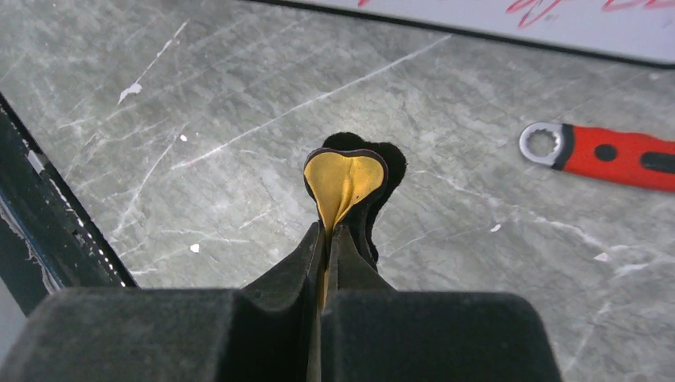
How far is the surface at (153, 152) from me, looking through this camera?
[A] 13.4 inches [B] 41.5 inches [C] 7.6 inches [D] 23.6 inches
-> [A]
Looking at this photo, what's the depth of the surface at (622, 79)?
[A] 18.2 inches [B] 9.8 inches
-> [B]
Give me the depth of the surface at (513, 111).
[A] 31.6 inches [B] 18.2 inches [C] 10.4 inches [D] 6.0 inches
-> [C]
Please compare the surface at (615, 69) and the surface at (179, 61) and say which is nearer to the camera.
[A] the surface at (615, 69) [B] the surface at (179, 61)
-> [A]
